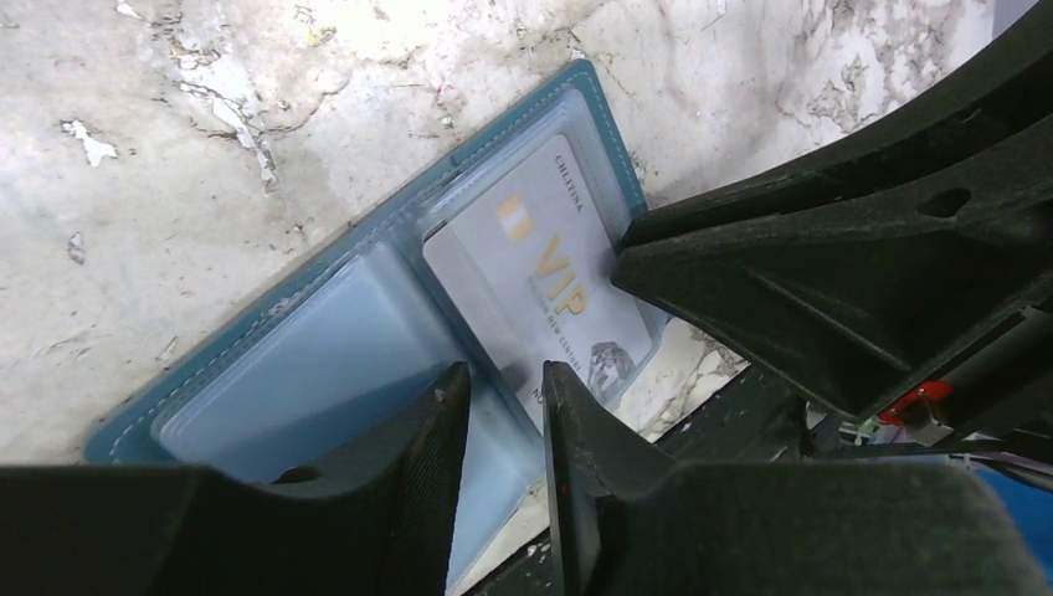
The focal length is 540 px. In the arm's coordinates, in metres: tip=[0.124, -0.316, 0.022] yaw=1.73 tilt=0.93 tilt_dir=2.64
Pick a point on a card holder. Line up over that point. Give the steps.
Card holder: at (319, 360)
Spot straight below the gripper: (490, 365)
Offset right in the picture ~ -0.047 m
Offset up in the picture ~ 0.011 m
Picture right, in the arm's axes = (cos(yaw), sin(yaw)) = (cos(1.73), sin(1.73)) = (-0.159, 0.987)
Picture up, in the arm's axes = (-sin(yaw), cos(yaw)) = (-0.987, -0.159)
Move = offset right * picture right + offset up * picture up = -0.047 * (-0.159, 0.987) + 0.011 * (-0.987, -0.159) = (-0.003, -0.048) m
New position = tip + move = (0.124, -0.316) + (-0.003, -0.048) = (0.121, -0.364) m
Distance to move = sqrt((-0.003)**2 + (-0.048)**2) = 0.048 m
Lined up before moving (within 0.02 m)? 0.048 >= 0.02, so no
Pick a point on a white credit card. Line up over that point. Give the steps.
White credit card: at (520, 255)
Spot straight below the gripper: (490, 365)
Offset right in the picture ~ 0.011 m
Offset up in the picture ~ 0.031 m
Picture right, in the arm's axes = (cos(yaw), sin(yaw)) = (cos(1.73), sin(1.73)) = (-0.159, 0.987)
Picture up, in the arm's axes = (-sin(yaw), cos(yaw)) = (-0.987, -0.159)
Move = offset right * picture right + offset up * picture up = 0.011 * (-0.159, 0.987) + 0.031 * (-0.987, -0.159) = (-0.032, 0.006) m
New position = tip + move = (0.124, -0.316) + (-0.032, 0.006) = (0.092, -0.310) m
Distance to move = sqrt((-0.032)**2 + 0.006**2) = 0.033 m
Lined up before moving (within 0.02 m)? 0.033 >= 0.02, so no
